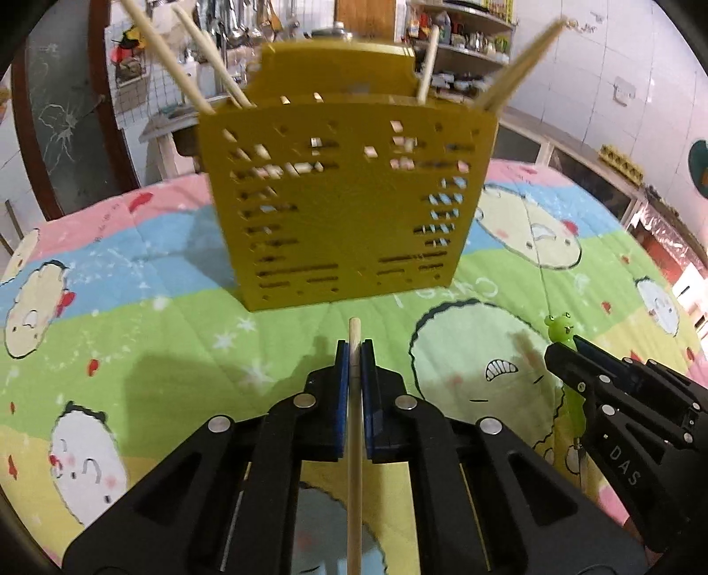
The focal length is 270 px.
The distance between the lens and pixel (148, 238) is 21.1 centimeters.
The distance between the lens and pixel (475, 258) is 21.8 centimeters.
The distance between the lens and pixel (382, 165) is 12.3 centimeters.
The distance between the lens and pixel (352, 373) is 11.2 centimeters.
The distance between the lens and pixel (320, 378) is 9.2 centimeters.
